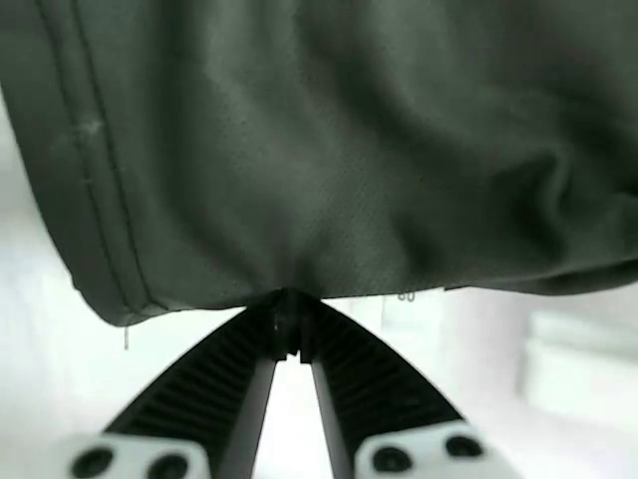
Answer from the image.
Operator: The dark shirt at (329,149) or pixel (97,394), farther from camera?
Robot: pixel (97,394)
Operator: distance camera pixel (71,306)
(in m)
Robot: 0.143 m
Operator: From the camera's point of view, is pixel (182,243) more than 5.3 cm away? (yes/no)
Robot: yes
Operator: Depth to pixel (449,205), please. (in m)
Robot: 0.117 m
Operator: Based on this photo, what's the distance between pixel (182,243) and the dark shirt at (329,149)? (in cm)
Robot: 4.3 cm
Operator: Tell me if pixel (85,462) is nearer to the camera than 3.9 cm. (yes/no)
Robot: no
